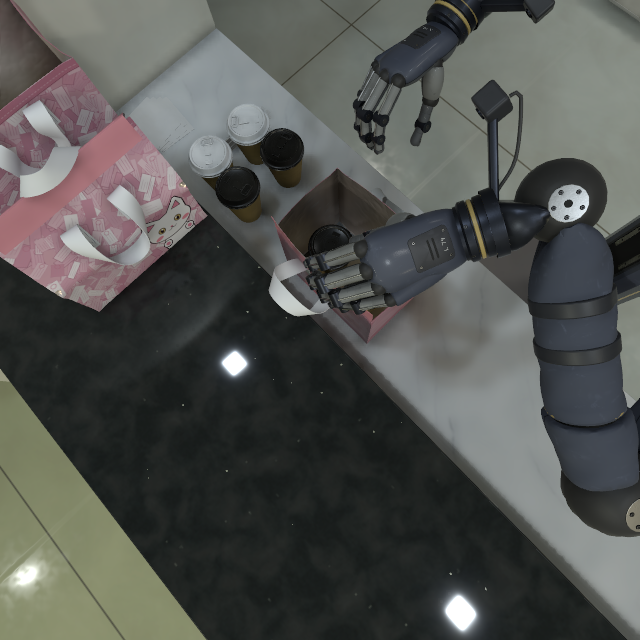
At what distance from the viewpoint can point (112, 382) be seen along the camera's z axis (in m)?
0.705

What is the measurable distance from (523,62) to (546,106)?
24.0cm

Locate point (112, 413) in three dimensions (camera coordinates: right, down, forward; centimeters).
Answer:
(-33.0, 14.9, 69.5)

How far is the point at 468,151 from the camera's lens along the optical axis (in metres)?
1.879

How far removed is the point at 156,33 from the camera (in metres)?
1.019

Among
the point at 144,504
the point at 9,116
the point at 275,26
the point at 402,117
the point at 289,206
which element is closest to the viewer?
the point at 9,116

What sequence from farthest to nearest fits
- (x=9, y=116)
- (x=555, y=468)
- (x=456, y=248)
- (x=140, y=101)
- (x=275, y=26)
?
1. (x=275, y=26)
2. (x=140, y=101)
3. (x=555, y=468)
4. (x=9, y=116)
5. (x=456, y=248)

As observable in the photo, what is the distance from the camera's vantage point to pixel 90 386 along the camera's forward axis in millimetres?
706

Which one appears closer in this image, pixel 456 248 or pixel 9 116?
pixel 456 248

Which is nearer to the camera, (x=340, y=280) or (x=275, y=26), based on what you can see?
(x=340, y=280)

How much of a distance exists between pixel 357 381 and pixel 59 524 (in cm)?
160.1

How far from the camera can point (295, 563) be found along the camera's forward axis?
2.077ft

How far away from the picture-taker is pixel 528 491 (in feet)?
2.800

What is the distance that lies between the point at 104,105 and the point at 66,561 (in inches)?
66.92

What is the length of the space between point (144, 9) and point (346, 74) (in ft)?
4.050

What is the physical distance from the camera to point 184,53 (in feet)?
3.651

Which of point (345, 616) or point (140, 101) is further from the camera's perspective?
point (140, 101)

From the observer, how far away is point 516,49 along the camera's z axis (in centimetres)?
196.5

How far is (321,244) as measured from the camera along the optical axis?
856 millimetres

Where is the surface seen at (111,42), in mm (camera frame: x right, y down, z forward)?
(-458, -609, 960)

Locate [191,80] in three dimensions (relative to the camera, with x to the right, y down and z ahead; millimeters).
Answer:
(-323, -601, 1097)

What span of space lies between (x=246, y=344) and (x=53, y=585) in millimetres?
1587

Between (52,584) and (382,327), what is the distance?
1643 mm
